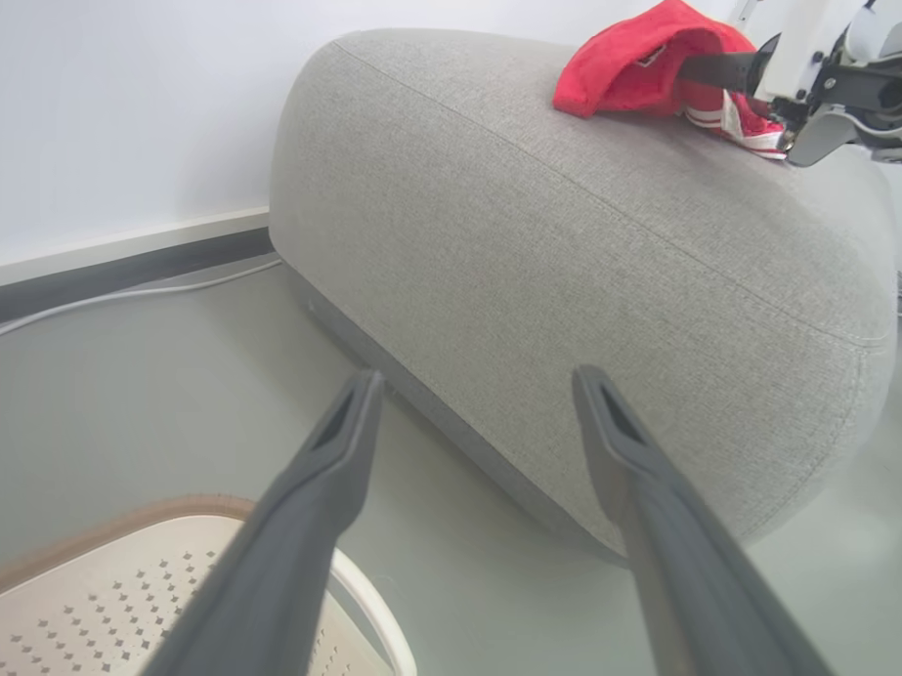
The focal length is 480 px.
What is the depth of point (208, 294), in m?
0.595
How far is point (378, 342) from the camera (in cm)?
45.0
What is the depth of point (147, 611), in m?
0.287
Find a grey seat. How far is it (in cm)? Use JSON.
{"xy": [593, 247], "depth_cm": 30.8}
